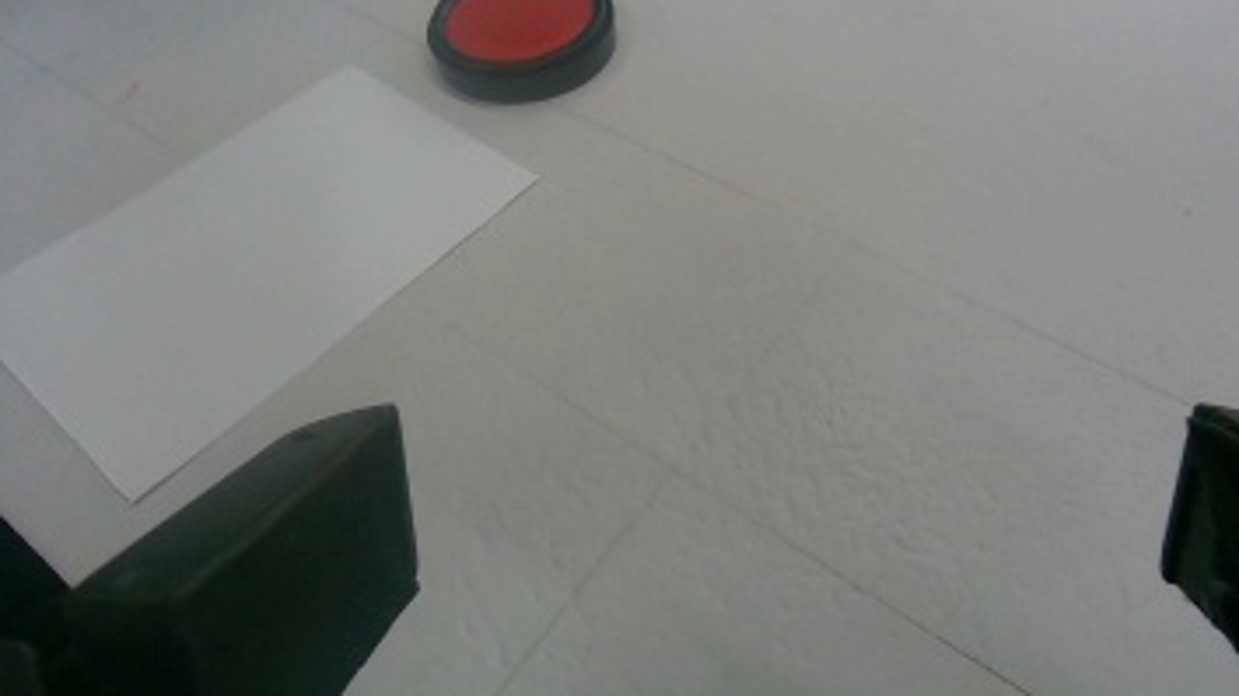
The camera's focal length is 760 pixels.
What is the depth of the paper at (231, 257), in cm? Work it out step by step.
True span ≈ 14.5 cm
Endpoints: (45, 405), (418, 110)
Apparent span = √((418 − 45)² + (405 − 110)²) = 476 px
Depth = focal length × true span / apparent span = 760 × 14.5 / 476 = 23.2 cm
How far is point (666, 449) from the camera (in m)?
0.200
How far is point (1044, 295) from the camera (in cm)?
22.3
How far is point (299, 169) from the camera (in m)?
0.258
